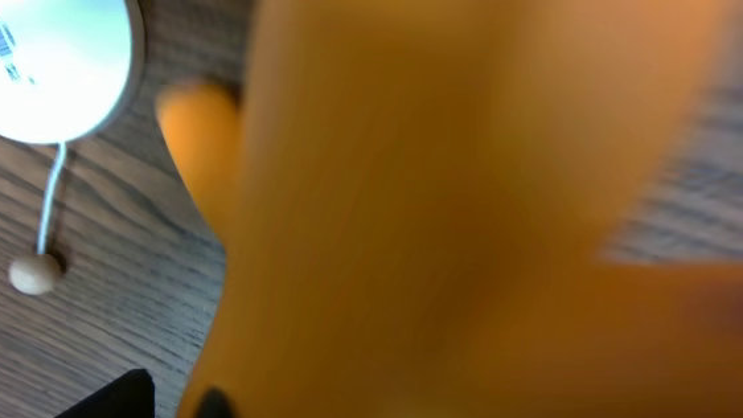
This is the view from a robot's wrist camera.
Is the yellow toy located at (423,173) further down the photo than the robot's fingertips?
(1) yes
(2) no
2
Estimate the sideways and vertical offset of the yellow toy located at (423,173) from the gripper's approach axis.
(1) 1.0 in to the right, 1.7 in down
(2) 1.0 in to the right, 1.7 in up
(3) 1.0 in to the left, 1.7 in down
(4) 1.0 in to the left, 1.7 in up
2
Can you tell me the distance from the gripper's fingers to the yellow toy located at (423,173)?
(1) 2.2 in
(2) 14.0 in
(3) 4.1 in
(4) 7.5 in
1
